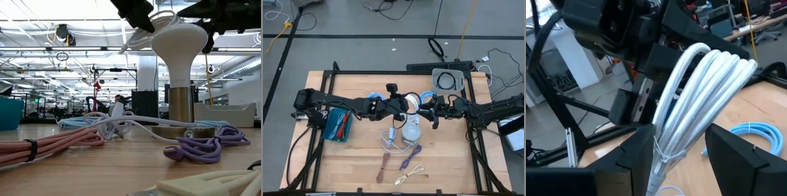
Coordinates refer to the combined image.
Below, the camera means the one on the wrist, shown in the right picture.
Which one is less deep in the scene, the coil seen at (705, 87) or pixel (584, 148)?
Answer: coil seen at (705, 87)
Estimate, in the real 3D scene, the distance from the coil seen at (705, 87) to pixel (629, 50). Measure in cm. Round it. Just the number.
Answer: 9
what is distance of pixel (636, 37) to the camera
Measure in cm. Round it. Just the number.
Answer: 16
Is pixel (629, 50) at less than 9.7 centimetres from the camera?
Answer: No
